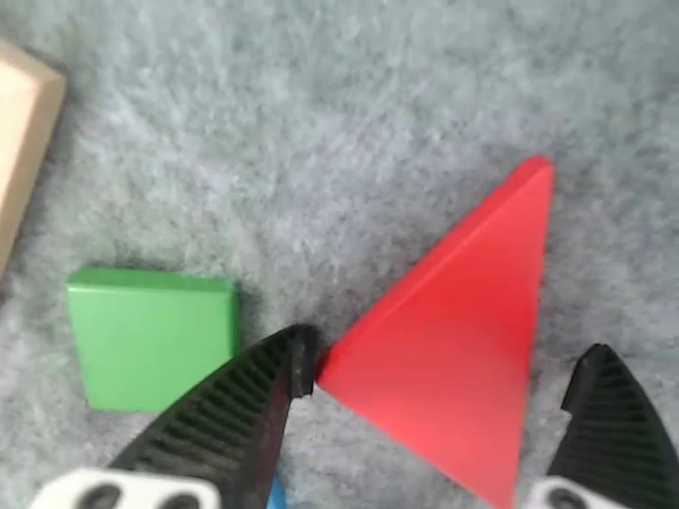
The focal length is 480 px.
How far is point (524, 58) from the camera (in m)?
0.09
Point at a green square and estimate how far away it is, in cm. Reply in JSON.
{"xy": [155, 333], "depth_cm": 10.7}
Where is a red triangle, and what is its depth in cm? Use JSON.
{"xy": [457, 340], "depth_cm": 10.9}
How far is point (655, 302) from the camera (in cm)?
10.7
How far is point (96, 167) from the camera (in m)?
0.10
